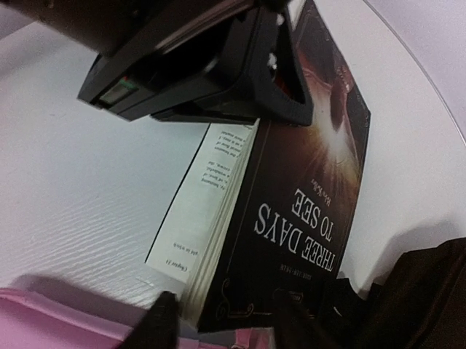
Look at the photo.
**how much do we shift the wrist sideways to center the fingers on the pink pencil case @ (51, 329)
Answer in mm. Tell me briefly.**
Looks like 126 millimeters left.

